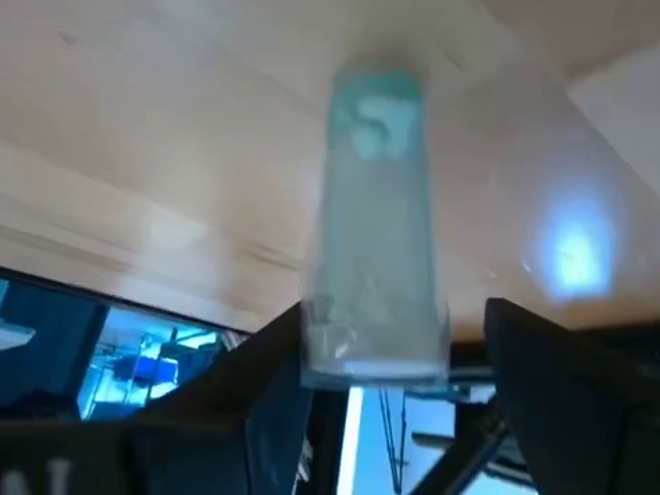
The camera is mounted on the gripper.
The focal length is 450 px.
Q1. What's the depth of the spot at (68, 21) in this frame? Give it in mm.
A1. 106 mm

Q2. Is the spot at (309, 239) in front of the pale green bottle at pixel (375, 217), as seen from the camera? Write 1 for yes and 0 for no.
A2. 0

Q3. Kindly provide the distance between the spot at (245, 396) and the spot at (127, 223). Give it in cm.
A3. 17.7 cm

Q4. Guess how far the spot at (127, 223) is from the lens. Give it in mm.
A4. 216 mm

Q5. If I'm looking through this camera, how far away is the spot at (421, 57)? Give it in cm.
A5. 9.4 cm

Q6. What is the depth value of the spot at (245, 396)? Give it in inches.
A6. 2.5 in

